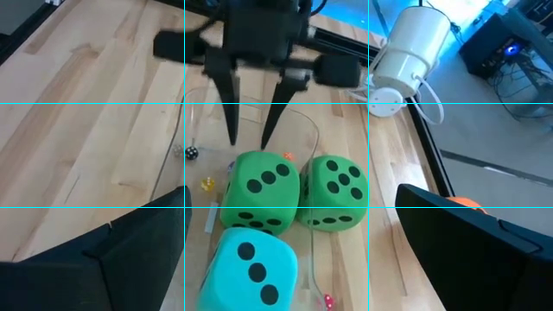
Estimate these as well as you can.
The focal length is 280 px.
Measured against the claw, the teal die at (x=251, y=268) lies left.
